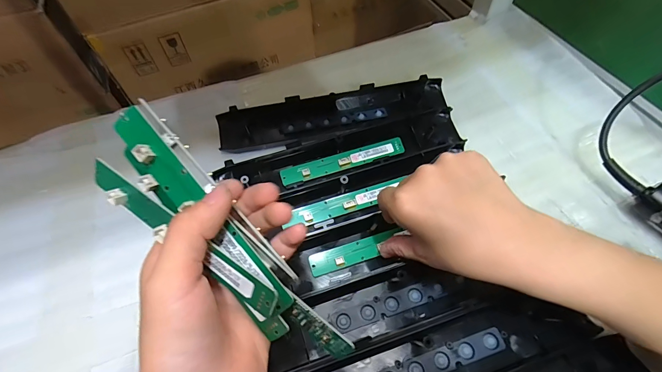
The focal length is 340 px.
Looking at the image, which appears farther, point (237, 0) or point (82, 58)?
point (82, 58)

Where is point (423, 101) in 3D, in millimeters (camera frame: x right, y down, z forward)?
(111, -102, 411)

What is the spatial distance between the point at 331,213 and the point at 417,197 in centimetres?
12.5

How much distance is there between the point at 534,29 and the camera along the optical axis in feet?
1.622

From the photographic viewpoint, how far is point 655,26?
40.10 inches

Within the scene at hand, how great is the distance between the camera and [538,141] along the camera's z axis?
0.382 metres

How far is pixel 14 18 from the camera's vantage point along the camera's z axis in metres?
0.809

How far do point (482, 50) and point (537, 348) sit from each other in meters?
0.381

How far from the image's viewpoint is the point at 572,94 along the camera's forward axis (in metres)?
0.422

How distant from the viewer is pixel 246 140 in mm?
398

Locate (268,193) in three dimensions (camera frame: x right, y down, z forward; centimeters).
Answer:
(-3.8, 0.4, 20.7)

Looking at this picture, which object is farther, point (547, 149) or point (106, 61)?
point (106, 61)

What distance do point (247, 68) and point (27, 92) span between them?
2.055ft

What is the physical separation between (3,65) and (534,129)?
1212 mm

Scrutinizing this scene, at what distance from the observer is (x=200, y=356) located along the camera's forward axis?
0.146 metres

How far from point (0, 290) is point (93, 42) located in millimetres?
661

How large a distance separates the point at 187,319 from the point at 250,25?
0.919 meters

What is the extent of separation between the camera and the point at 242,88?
46.2 centimetres

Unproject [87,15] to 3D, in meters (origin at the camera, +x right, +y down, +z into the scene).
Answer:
(-0.529, -0.370, 0.738)

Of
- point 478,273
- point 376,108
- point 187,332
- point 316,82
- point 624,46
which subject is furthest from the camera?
point 624,46

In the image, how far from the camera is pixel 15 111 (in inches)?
40.51

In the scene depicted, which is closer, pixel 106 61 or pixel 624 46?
pixel 106 61

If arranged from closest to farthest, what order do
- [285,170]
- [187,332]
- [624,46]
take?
[187,332] < [285,170] < [624,46]
